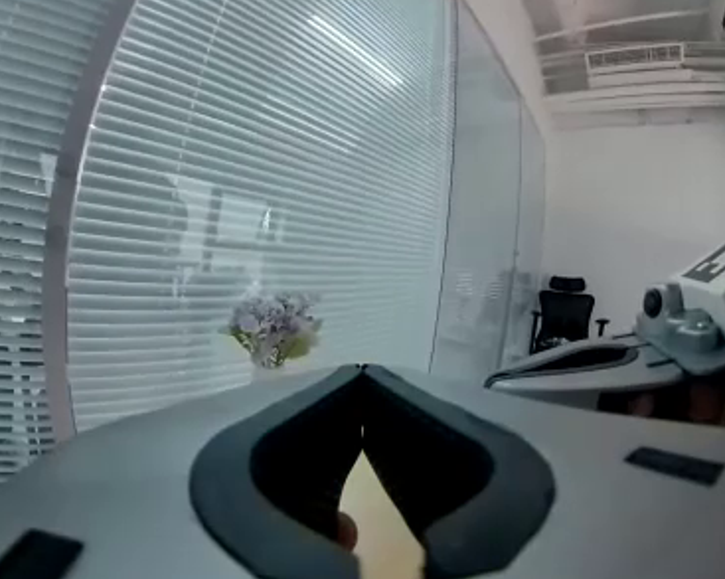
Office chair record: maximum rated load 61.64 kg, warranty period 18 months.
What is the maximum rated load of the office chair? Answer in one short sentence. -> The office chair's maximum rated load is 61.64 kg.
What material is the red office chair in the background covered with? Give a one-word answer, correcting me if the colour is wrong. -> Black
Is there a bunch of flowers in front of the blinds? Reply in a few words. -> Yes, there is
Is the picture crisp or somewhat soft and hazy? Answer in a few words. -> Somewhat soft and hazy
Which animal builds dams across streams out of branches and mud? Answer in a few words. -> The beaver
Can you tell me which is farther away, the black desk chair seen at (565, 309) or pixel (411, 307)? -> black desk chair seen at (565, 309)
